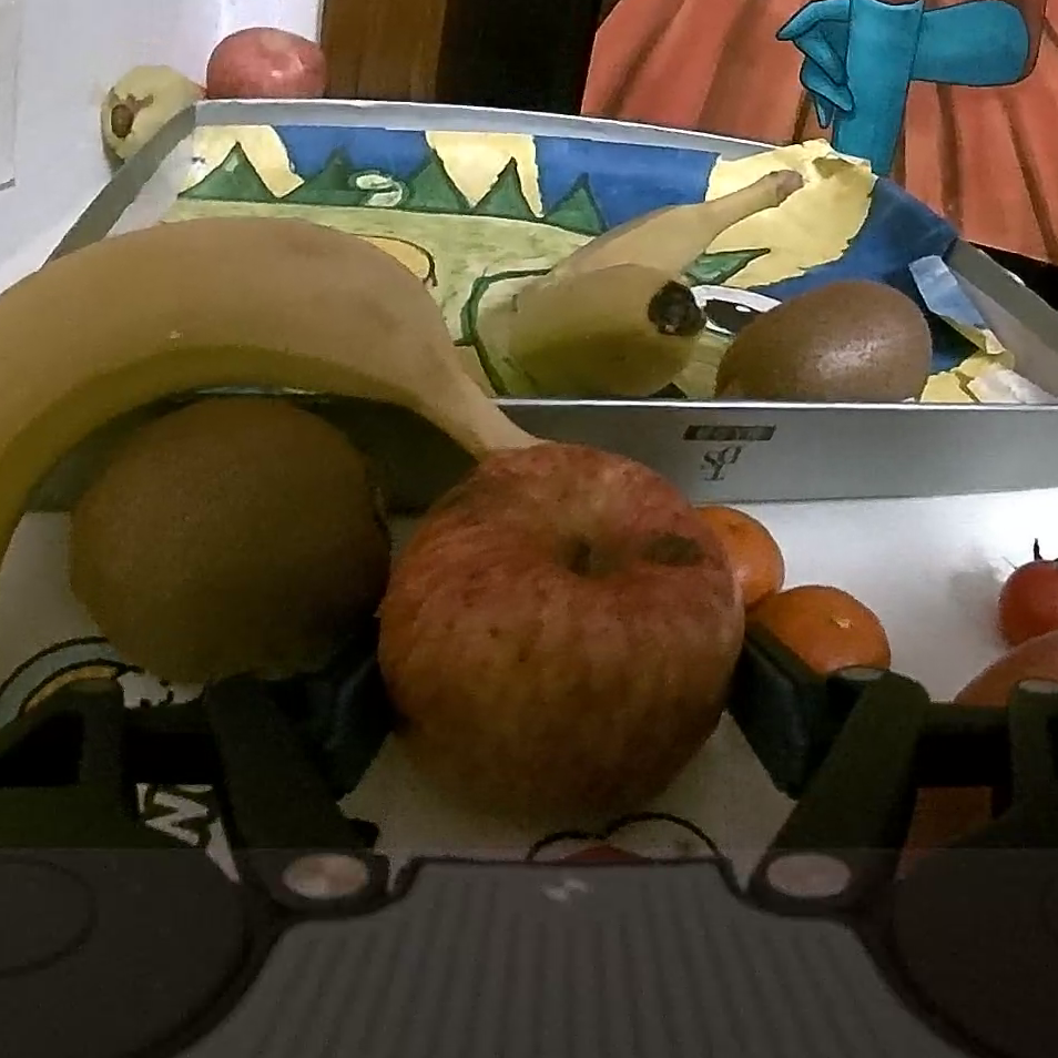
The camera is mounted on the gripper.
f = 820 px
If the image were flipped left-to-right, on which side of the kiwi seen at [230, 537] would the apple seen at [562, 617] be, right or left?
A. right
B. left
B. left

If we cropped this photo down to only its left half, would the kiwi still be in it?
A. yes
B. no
A. yes

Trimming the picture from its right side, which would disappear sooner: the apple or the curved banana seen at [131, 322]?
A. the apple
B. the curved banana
A. the apple

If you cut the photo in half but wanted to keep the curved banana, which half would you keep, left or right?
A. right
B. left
B. left

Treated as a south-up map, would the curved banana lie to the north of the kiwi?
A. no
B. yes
A. no

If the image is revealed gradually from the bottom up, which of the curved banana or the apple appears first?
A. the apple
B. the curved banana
A. the apple

